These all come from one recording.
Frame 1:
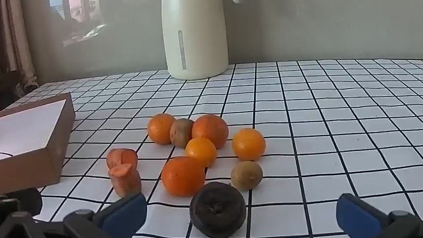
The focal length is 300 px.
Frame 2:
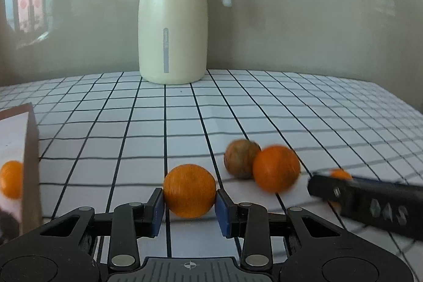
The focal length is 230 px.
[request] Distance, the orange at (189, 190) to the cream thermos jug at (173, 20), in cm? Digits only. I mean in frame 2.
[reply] 31.3
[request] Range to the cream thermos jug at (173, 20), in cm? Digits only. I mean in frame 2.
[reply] 34.4
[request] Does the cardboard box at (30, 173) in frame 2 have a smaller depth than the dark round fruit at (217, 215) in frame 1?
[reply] Yes.
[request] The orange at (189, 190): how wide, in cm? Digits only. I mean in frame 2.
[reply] 3.2
